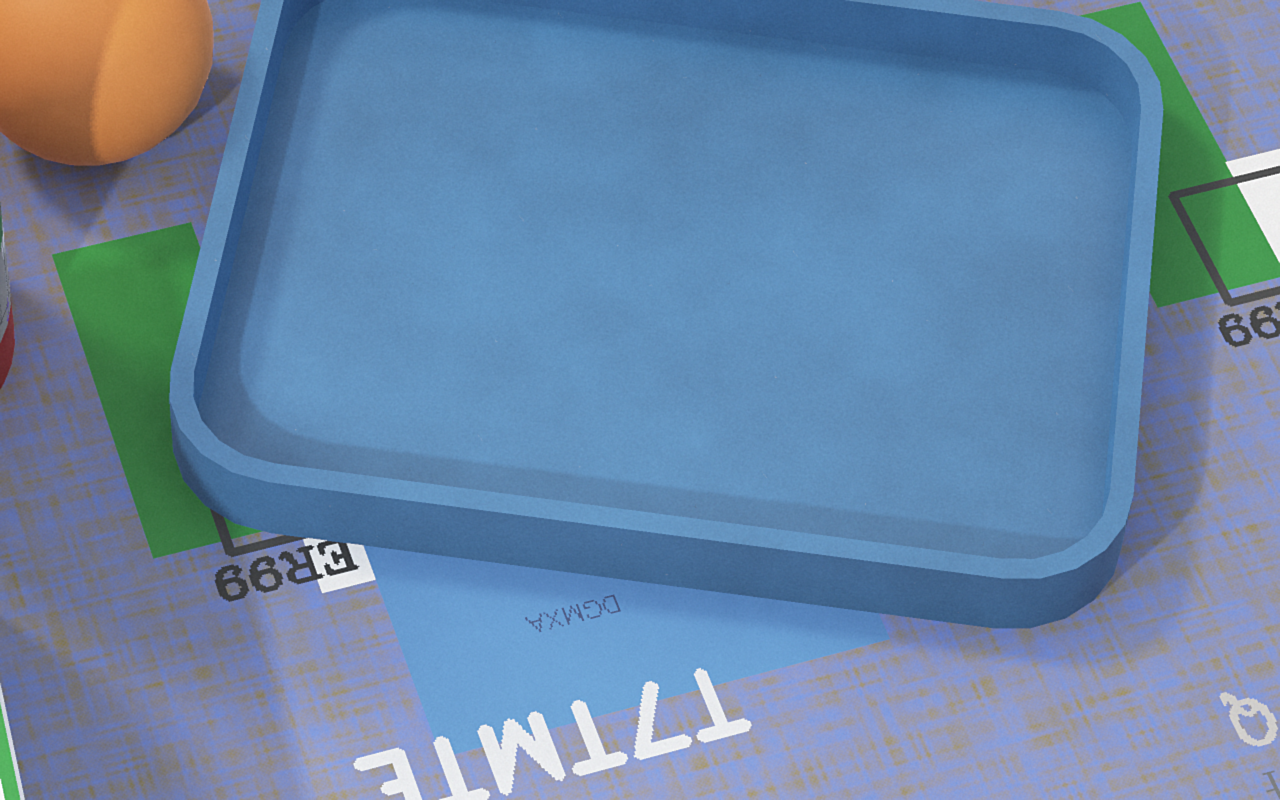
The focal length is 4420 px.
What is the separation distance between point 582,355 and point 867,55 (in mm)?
119

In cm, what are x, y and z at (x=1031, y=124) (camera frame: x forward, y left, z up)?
(108.2, -9.6, 6.7)

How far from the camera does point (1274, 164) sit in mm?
1082

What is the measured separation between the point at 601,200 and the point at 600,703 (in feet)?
0.465

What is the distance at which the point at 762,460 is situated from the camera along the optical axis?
101.7 centimetres

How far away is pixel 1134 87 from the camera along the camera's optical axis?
107.2cm

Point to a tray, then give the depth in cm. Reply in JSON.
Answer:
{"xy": [686, 294], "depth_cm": 104.6}

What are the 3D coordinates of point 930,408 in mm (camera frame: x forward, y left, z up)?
(1028, -68, -2)

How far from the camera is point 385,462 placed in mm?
1012

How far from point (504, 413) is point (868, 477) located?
85mm

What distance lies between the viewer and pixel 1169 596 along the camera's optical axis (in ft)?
3.290

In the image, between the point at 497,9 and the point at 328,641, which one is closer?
the point at 328,641

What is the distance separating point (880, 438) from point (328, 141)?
156 mm

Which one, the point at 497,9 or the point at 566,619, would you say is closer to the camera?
the point at 566,619

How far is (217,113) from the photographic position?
107.7cm

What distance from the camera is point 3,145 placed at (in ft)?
3.504

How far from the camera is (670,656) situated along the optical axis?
987mm

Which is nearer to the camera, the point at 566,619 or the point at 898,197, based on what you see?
the point at 566,619
